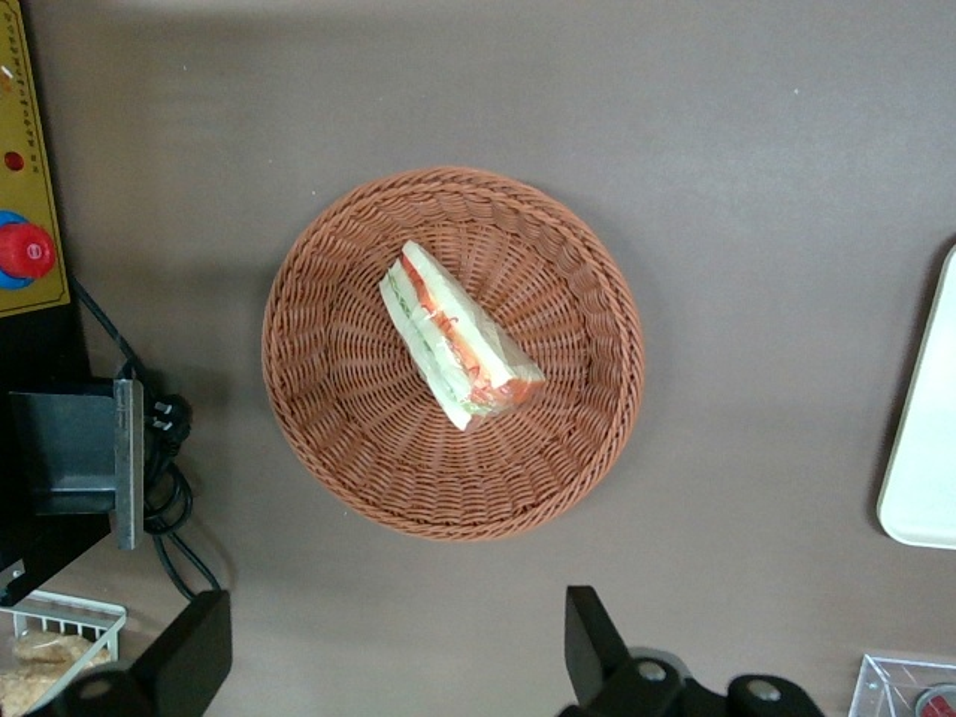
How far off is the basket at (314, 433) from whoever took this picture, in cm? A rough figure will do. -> 48 cm
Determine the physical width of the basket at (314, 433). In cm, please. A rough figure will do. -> 29 cm
